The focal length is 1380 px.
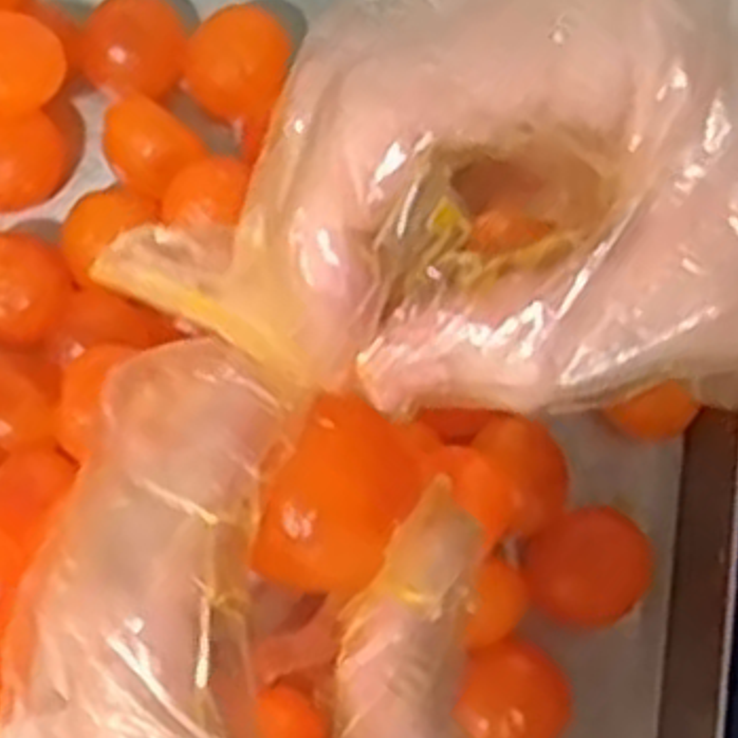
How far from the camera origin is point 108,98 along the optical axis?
404 millimetres

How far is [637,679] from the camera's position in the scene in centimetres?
39.0

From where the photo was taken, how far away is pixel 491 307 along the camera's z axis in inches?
7.79

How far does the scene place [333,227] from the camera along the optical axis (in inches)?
7.31

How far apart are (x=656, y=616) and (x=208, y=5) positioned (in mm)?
223

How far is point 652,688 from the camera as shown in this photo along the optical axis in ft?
1.272

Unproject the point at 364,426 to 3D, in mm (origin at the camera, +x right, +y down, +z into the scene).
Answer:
(-1, 9, 217)

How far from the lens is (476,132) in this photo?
184mm

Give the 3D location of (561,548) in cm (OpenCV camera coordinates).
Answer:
(5.0, 4.7, 37.1)

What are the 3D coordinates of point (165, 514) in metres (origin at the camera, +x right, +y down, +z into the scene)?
(-0.028, 0.020, 0.190)

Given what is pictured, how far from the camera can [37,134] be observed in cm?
38.8

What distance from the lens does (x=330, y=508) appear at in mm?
211

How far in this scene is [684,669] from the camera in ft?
1.271
